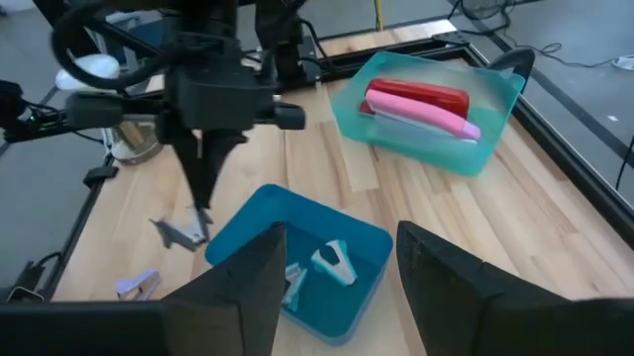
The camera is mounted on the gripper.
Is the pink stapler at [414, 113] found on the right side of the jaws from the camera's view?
yep
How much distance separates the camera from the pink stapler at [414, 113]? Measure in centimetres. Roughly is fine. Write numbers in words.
forty-seven centimetres
